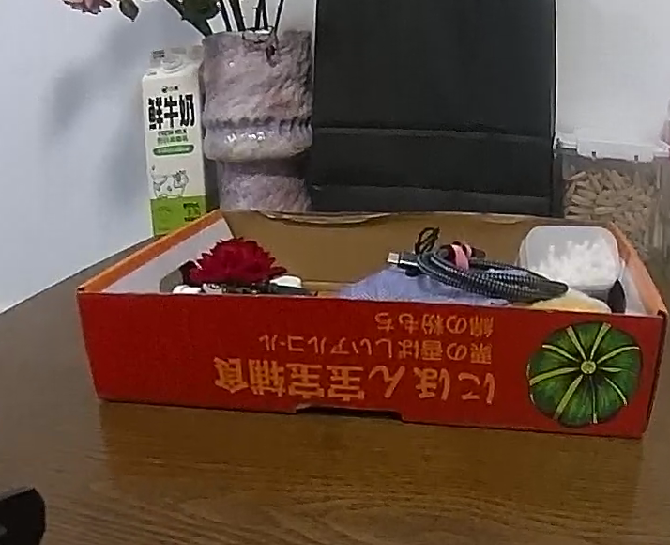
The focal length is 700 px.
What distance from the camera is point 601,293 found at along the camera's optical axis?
1.492 ft

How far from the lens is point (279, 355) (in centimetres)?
37.4

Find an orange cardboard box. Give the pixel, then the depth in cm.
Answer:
(372, 365), 36.3 cm

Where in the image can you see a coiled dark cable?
(475, 276)

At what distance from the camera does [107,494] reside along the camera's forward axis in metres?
0.318

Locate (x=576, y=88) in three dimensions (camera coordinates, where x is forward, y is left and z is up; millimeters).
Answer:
(753, -269, 220)

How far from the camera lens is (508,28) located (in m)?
0.657

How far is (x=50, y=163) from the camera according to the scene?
1.026 meters

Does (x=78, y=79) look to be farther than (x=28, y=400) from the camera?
Yes

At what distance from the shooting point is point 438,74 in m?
0.697

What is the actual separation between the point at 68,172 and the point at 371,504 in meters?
0.876

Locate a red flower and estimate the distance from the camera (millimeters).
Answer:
[236, 264], 466 millimeters

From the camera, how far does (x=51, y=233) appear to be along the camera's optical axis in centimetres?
106.3

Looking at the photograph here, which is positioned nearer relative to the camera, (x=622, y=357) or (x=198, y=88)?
(x=622, y=357)

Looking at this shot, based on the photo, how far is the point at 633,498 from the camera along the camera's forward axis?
29.1 cm

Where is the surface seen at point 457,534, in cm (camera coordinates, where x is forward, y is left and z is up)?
(27.6, -5.1, -10.9)

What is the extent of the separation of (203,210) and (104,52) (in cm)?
31.8

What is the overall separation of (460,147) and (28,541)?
60.9cm

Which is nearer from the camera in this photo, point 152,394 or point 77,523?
point 77,523

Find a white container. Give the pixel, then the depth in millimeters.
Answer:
(571,257), 456 millimeters

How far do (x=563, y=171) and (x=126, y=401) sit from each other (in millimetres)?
481
